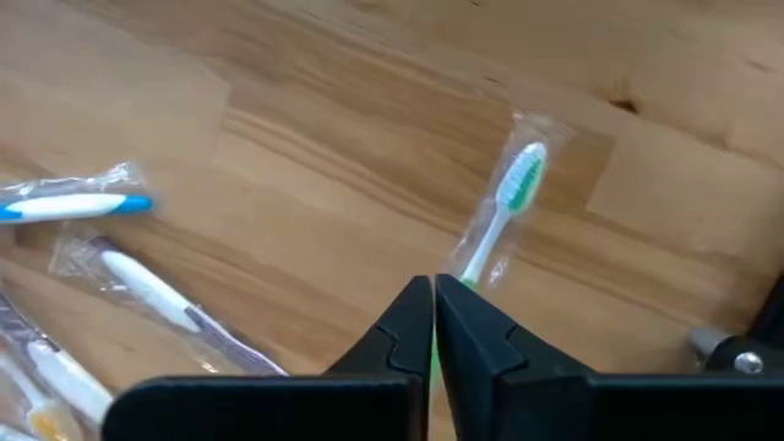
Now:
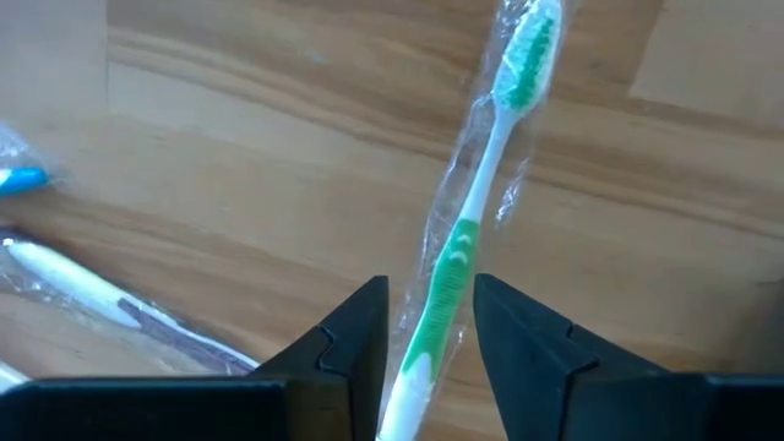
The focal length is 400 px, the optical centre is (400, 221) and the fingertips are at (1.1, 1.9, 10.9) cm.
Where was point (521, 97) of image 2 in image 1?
[515, 203]
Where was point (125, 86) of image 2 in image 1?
[226, 147]
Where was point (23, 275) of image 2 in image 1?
[110, 278]
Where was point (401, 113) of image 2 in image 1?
[431, 199]
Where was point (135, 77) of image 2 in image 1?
[237, 143]
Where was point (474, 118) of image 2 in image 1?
[482, 211]
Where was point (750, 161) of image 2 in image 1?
[656, 263]
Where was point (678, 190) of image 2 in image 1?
[611, 276]
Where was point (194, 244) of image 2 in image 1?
[254, 271]
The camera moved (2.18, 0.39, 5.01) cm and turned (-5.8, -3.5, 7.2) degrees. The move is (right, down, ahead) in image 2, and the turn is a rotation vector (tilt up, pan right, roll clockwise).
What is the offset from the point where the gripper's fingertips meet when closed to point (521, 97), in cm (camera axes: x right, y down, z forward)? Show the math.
Match in image 1: (515, 203)
Lens distortion: small
Corrected for the turn = (515, 203) rotated by (5.8, 3.5, -7.2) degrees = (538, 145)
Shift in y = 145 - 97 = 48 px
Pixels from centre = 145 - 221 = -76 px
Depth = (focal length * move down - pixels from centre * move ahead) / shift = (400 * 0.39 - (-76) * 5.01) / 48 = (156 - (-380.76)) / 48 = 536.76 / 48 = 11.2 cm
Right of the camera = (x - centre x) * depth / focal length = (521 - 400) * 11.2 / 400 = 3.4 cm
Down from the camera = (y - centre y) * depth / focal length = (97 - 221) * 11.2 / 400 = -3.5 cm
From the fingertips = (right, down, depth) - fingertips = (3.4, -3.5, 11.2) - (1.1, 1.9, 10.9) = (2.3, -5.4, 0.3) cm
Between the fingers? no
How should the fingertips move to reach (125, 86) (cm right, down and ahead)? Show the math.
Match in image 1: (226, 147)
Lens distortion: small
Corrected for the turn = (226, 147) rotated by (5.8, 3.5, -7.2) degrees = (241, 128)
Shift in x = 241 - 125 = 116 px
Pixels from centre = 241 - 400 = -159 px
Depth = (focal length * move right - pixels from centre * move ahead) / shift = (400 * 2.18 - (-159) * 5.01) / 116 = (872 - (-796.59)) / 116 = 1668.59 / 116 = 14.4 cm
Right of the camera = (x - centre x) * depth / focal length = (125 - 400) * 14.4 / 400 = -9.9 cm
Down from the camera = (y - centre y) * depth / focal length = (86 - 221) * 14.4 / 400 = -4.9 cm
From the fingertips = (right, down, depth) - fingertips = (-9.9, -4.9, 14.4) - (1.1, 1.9, 10.9) = (-11.0, -6.8, 3.5) cm
Between the fingers? no
